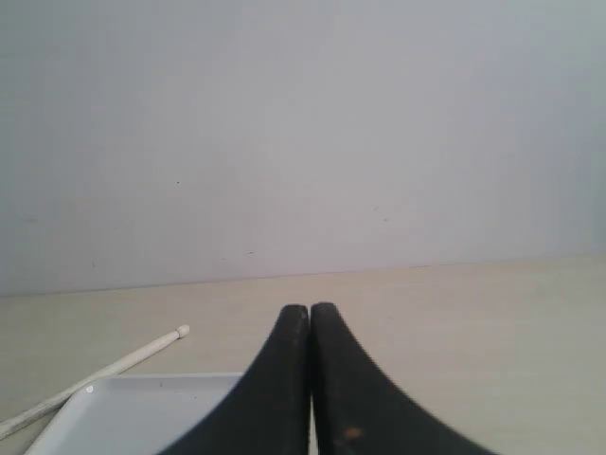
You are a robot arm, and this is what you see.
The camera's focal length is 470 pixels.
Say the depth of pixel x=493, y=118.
62.9 cm
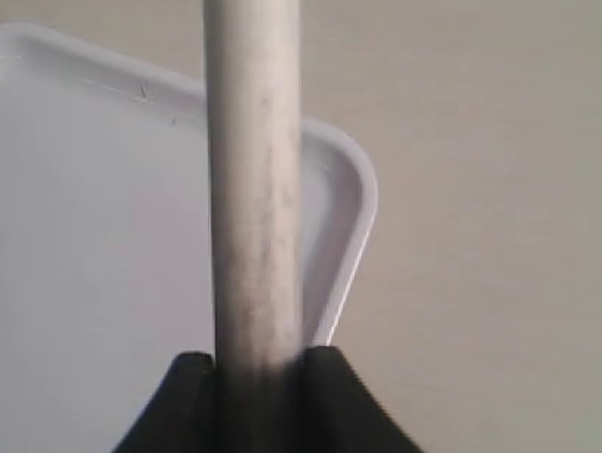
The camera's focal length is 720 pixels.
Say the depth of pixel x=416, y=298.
29.0 cm
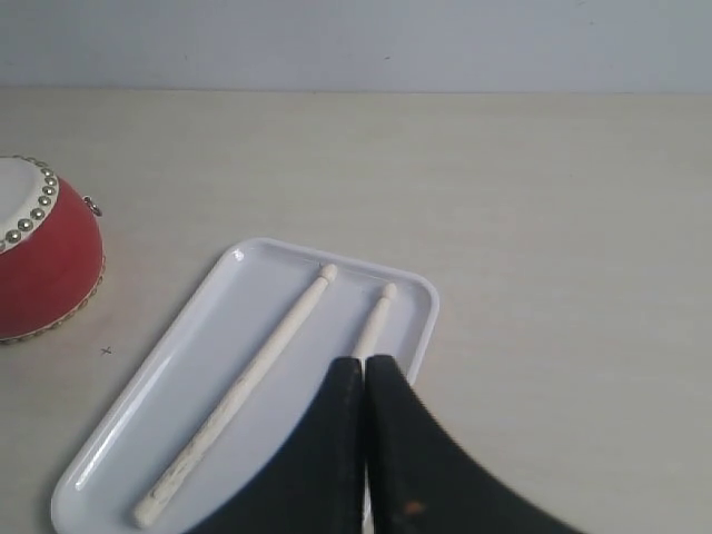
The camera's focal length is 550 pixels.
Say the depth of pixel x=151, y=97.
69.2 cm
